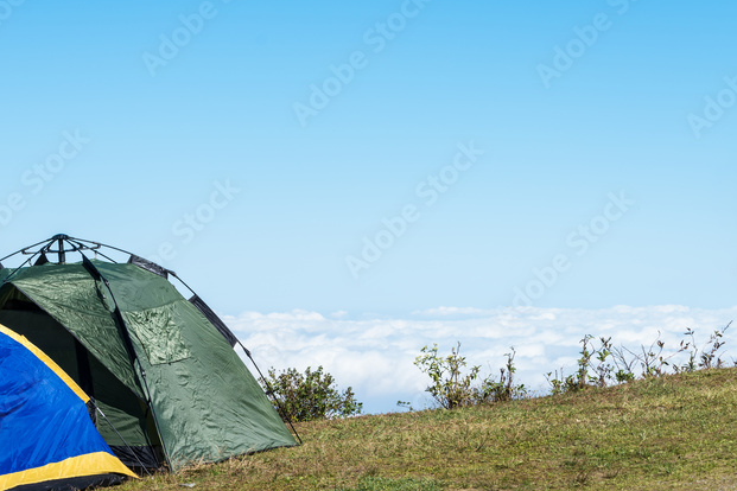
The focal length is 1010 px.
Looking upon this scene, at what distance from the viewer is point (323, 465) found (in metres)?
13.4

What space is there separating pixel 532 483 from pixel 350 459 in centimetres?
286

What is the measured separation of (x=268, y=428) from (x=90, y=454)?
3130 millimetres

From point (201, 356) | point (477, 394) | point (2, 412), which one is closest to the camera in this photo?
point (2, 412)

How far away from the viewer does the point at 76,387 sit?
13027 millimetres

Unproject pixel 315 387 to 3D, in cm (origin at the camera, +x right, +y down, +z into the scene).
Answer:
(-111, 293, 2084)

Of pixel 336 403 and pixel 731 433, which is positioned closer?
pixel 731 433

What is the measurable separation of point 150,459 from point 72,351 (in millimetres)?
1917

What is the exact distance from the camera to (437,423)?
56.1ft

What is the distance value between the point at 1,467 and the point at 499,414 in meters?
8.94

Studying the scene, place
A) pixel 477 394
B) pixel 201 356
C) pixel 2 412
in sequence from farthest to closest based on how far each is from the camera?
pixel 477 394, pixel 201 356, pixel 2 412

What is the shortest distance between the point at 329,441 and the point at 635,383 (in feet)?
24.5

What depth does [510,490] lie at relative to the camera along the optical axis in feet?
38.2

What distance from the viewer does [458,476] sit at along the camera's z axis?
12457 millimetres

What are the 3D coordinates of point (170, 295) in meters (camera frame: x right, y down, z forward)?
(-2.97, 0.76, 14.98)

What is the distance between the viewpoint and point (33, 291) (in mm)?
13648

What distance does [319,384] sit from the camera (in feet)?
68.5

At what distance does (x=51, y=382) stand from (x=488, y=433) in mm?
6514

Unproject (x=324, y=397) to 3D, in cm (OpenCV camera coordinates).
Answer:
(-91, 315, 2085)

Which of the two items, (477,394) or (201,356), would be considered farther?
(477,394)

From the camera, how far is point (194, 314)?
15.2 metres

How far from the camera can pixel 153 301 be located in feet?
47.7
